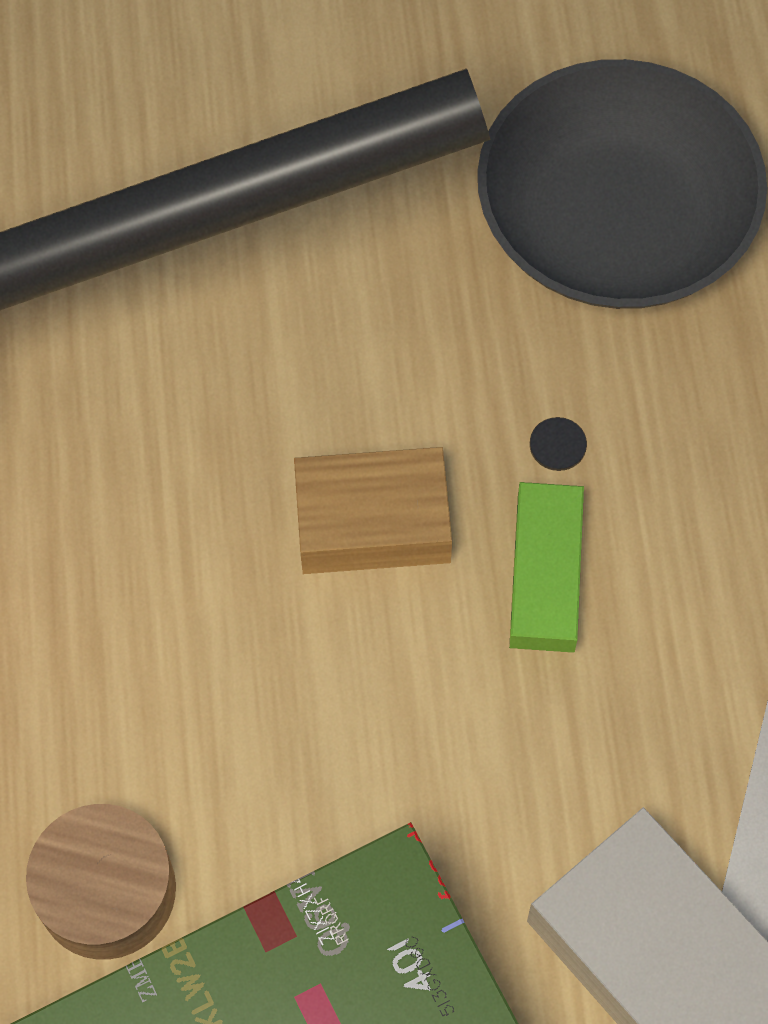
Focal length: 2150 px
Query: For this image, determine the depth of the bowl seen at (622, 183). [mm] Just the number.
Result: 747
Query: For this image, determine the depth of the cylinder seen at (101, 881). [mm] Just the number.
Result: 632
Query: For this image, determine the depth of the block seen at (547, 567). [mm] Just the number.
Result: 681
